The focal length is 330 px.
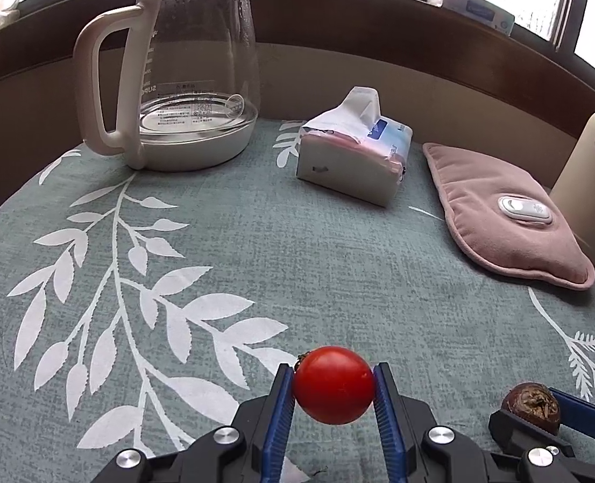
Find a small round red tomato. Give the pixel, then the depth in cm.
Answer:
(334, 384), 10.3 cm

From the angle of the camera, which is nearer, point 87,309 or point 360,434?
point 360,434

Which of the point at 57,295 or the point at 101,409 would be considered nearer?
the point at 101,409

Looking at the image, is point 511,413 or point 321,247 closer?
point 511,413

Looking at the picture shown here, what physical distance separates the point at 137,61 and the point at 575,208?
18.52 inches

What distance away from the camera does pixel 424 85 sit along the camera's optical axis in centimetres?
44.5

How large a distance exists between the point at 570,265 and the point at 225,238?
29.2 cm

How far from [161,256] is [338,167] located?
0.17 m

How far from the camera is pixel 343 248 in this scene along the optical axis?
226 mm

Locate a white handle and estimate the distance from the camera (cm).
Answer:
[89,77], 19.8 cm

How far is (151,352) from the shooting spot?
149mm

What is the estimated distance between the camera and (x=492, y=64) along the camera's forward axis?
40.7 centimetres

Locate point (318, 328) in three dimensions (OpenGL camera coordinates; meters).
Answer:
(0.011, -0.047, -0.175)

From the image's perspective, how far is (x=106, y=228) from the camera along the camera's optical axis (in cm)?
21.2

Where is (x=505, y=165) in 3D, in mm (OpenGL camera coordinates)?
(242, 99, -331)

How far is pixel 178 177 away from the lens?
288 millimetres

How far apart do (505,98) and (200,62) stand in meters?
0.47

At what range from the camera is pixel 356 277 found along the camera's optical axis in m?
0.21

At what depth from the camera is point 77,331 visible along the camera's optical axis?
0.485ft
